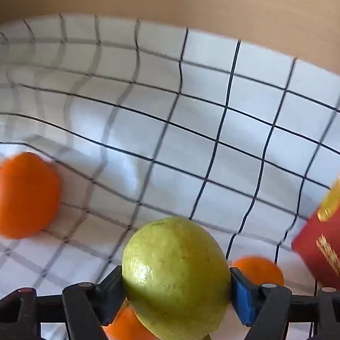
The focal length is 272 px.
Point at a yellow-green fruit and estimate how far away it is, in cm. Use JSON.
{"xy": [173, 275], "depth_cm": 10.2}
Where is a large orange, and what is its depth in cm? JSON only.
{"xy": [22, 195], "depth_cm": 20.1}
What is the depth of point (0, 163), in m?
0.201
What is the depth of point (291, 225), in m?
0.240
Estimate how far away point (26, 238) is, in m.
0.235
